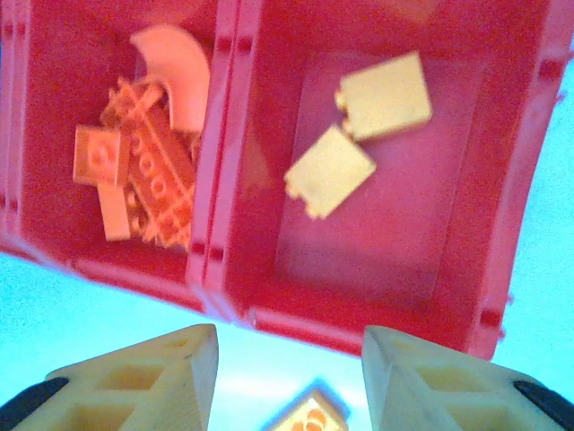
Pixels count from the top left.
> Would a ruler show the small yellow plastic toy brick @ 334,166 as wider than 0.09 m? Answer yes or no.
No.
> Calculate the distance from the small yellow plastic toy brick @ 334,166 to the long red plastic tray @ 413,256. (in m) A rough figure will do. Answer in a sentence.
A straight line from the small yellow plastic toy brick @ 334,166 to the long red plastic tray @ 413,256 would be 0.07 m long.
